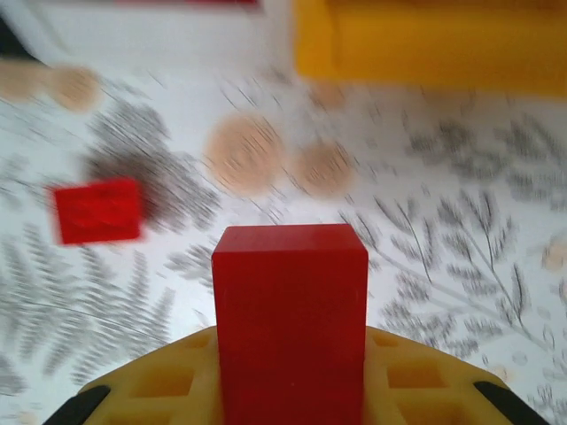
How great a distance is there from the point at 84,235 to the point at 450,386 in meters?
0.179

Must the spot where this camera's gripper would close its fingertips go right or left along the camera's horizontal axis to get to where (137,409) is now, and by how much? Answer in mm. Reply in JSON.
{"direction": "left", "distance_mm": 25}

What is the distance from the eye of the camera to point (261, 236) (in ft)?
0.250

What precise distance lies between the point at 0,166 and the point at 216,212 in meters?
0.138

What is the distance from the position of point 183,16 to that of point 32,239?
16.7 cm

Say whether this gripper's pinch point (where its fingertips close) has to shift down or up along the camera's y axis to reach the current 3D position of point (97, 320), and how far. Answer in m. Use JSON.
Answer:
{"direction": "down", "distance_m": 0.030}

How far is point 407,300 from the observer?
179mm

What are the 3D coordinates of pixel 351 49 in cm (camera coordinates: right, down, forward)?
(2.4, -6.1, 12.9)

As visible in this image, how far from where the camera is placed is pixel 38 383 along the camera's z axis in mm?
223

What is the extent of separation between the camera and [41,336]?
0.218 m

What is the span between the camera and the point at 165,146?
0.620 ft

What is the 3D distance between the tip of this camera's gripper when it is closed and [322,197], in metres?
0.098

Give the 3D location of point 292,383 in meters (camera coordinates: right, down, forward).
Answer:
(0.001, 0.036, 0.072)

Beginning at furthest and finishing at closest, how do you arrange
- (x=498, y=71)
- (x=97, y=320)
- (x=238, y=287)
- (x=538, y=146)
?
(x=97, y=320), (x=538, y=146), (x=498, y=71), (x=238, y=287)

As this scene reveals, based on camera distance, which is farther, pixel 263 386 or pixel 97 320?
pixel 97 320

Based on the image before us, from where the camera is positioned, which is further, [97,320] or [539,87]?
[97,320]

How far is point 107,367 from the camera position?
0.698 feet

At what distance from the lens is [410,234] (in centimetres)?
17.5

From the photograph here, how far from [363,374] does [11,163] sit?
0.234 m

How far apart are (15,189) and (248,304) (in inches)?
8.33

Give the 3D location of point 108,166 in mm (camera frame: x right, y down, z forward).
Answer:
(-101, -26, 195)

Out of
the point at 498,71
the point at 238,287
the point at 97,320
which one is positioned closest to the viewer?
the point at 238,287

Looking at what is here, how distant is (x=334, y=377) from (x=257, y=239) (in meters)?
0.032

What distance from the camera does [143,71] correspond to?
0.607 feet

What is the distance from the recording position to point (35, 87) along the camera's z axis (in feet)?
0.644

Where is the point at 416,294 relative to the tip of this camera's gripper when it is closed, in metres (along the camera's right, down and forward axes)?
(0.066, 0.007, 0.085)

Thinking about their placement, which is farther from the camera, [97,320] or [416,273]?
[97,320]
